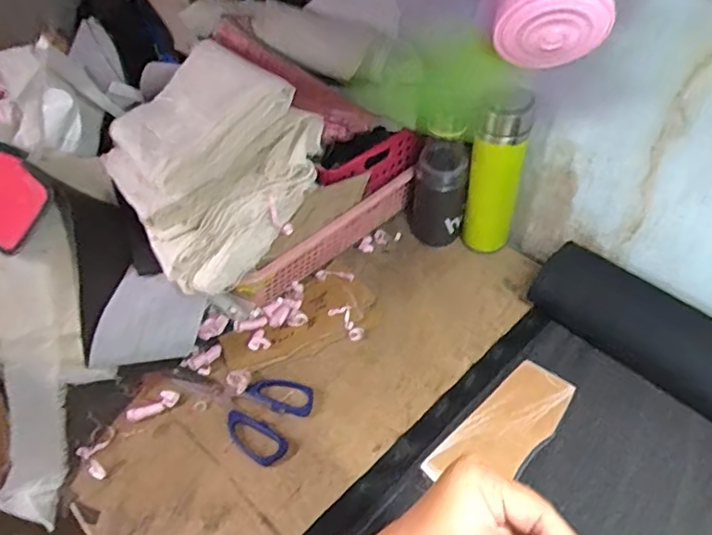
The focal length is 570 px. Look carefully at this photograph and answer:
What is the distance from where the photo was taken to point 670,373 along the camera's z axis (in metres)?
0.649

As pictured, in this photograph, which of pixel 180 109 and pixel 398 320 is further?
pixel 398 320

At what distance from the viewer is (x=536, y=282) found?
27.91 inches

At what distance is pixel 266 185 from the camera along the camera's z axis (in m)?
0.602

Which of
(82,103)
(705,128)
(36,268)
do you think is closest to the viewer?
(705,128)

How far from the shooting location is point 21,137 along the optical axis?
2.105 feet

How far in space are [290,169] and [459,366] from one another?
0.303 m

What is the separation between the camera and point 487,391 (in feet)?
2.136

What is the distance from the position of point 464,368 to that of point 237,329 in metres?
0.284

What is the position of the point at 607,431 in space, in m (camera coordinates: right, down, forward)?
(0.269, 0.176, 0.607)

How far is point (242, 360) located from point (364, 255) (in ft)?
0.766

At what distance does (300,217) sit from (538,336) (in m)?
0.323

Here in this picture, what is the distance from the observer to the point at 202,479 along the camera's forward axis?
0.600 meters

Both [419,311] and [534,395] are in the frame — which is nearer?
[534,395]

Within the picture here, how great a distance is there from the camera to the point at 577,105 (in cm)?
62.5

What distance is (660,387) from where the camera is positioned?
648 mm

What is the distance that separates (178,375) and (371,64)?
44.9cm

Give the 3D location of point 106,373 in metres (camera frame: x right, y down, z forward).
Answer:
(-0.283, 0.120, 0.642)

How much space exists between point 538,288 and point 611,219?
117 millimetres

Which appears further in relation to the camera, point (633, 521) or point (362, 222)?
point (362, 222)

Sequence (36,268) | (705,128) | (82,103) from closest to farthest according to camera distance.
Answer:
(705,128), (36,268), (82,103)

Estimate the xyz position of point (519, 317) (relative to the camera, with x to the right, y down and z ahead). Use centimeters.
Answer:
(20.7, 6.4, 71.9)

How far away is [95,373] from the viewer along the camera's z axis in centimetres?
63.2
